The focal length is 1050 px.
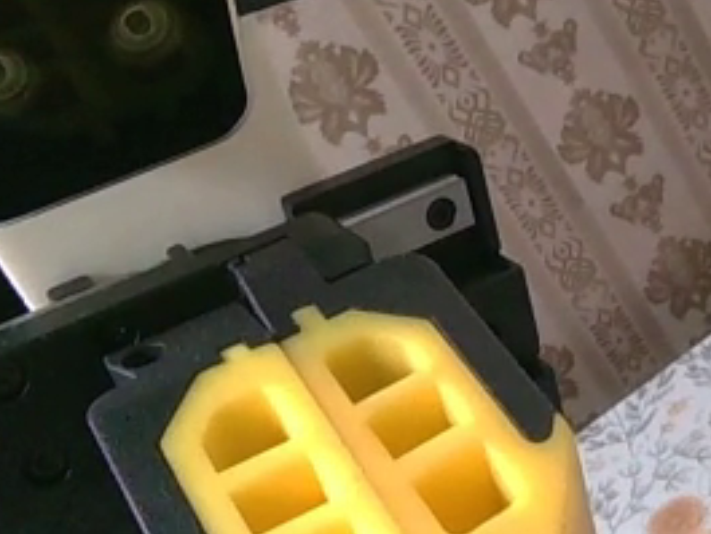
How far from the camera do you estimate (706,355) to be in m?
0.73

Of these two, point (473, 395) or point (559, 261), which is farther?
point (559, 261)

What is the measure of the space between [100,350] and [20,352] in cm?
1.1

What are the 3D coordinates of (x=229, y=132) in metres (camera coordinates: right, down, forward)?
(-0.017, -0.019, 0.154)

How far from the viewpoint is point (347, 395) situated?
0.14 m

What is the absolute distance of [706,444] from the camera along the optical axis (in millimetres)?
650

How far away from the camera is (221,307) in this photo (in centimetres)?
16.3

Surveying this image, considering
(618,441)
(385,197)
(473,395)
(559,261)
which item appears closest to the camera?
(473,395)

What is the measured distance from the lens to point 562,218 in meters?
0.77

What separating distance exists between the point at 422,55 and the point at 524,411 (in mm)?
613

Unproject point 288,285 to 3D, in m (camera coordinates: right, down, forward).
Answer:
(-0.009, 0.003, 0.153)

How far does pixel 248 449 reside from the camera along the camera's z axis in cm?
14.0

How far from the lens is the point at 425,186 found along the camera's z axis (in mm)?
183

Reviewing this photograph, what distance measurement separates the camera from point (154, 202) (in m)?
0.16

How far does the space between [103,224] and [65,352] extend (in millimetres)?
19

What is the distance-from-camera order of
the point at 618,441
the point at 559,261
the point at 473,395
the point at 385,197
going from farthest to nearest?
the point at 559,261 → the point at 618,441 → the point at 385,197 → the point at 473,395

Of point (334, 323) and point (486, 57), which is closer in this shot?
point (334, 323)

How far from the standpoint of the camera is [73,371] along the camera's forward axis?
0.16m

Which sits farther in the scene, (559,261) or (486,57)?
(559,261)

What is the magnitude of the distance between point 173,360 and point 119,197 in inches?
1.02

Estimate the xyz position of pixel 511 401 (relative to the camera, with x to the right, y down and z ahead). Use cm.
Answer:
(2.0, 1.7, 13.2)

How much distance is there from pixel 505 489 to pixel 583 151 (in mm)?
658
